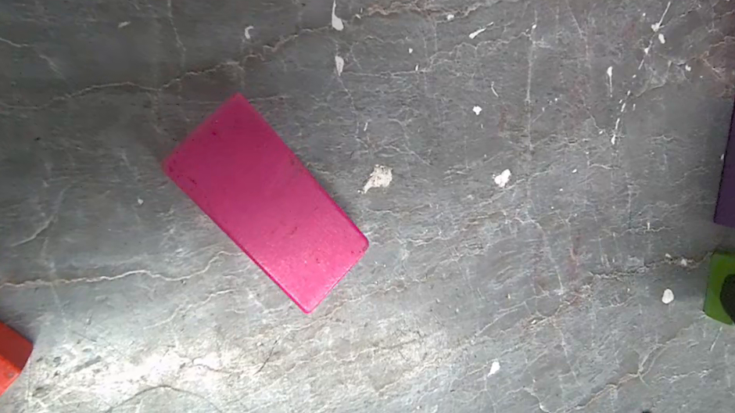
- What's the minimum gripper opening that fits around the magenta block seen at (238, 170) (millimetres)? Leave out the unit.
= 28
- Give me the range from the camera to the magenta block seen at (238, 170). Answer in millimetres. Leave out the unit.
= 148
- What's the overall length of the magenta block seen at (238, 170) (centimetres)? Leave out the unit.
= 6.0
